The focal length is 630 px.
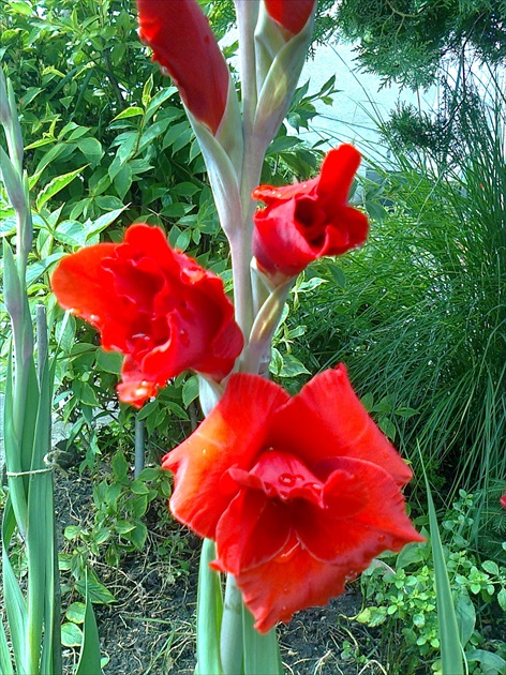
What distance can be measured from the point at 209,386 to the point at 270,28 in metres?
0.23

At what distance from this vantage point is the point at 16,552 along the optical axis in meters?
1.10

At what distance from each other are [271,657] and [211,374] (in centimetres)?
19

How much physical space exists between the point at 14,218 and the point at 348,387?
0.76m

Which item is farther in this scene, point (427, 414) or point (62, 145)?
point (427, 414)

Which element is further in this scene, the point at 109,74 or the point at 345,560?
the point at 109,74

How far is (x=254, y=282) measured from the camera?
1.38ft

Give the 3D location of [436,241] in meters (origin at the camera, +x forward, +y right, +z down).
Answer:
(1.73, 0.50, -0.26)

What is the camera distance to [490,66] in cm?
168

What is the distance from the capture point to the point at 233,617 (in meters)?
0.44

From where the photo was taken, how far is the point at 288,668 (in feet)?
3.51

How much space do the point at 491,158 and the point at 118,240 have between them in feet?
3.54

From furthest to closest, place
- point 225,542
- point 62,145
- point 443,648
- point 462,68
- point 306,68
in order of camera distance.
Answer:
point 306,68 > point 462,68 > point 62,145 > point 443,648 > point 225,542

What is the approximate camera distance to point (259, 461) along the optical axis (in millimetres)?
375

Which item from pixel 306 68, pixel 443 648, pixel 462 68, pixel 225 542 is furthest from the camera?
pixel 306 68

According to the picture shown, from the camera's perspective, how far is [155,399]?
122 cm

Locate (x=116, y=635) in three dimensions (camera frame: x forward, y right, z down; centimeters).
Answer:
(118, -26, 56)

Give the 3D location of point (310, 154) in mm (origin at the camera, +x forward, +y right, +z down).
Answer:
(1185, 107, -341)

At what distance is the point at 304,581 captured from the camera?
0.36 m

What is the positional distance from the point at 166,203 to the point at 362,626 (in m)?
0.90

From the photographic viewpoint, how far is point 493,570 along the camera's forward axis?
1.05 m

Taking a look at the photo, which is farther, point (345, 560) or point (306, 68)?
point (306, 68)

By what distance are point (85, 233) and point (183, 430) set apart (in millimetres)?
598
